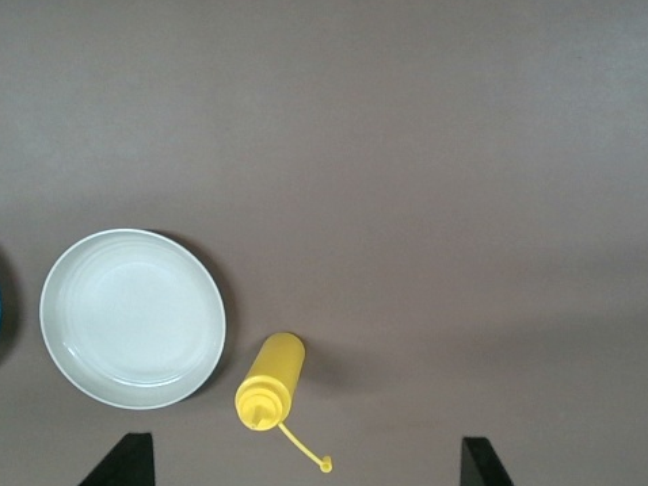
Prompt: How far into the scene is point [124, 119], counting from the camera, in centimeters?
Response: 55.4 centimeters

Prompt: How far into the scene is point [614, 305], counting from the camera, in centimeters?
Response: 54.8 centimeters

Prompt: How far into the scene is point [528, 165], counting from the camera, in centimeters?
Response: 53.3 centimeters

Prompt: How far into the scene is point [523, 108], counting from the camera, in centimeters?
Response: 52.6 centimeters

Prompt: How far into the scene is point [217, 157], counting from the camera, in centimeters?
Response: 55.3 centimeters

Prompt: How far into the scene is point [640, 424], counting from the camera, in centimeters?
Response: 56.4 centimeters

